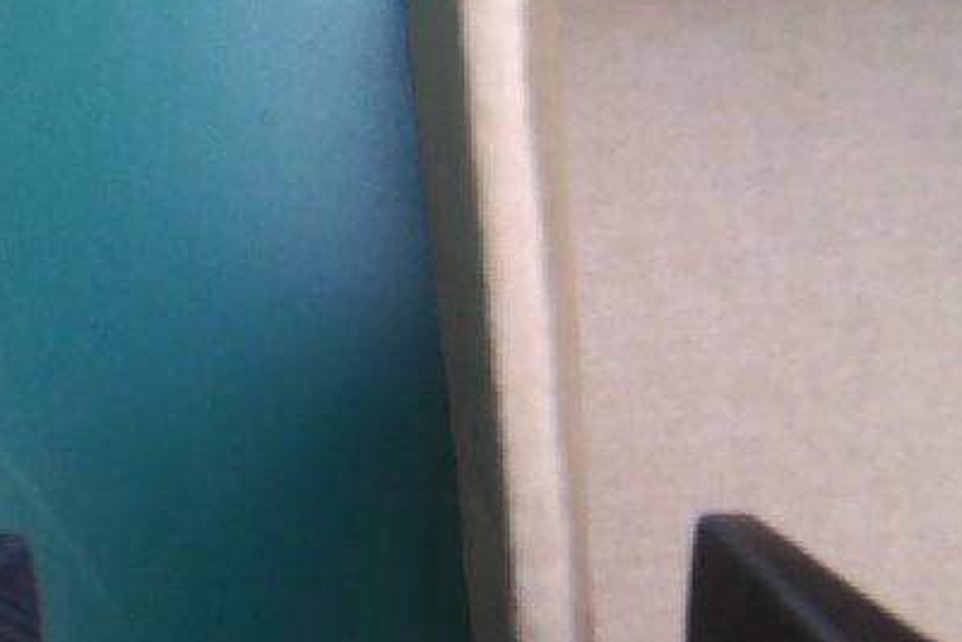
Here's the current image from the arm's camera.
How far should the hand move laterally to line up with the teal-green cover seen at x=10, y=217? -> left: 56 millimeters
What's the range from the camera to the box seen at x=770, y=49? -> approximately 186 millimeters
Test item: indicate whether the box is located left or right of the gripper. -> right
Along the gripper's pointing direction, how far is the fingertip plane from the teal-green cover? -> approximately 83 millimeters
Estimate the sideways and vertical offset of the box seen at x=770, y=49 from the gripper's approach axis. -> right: 64 millimeters and up: 42 millimeters
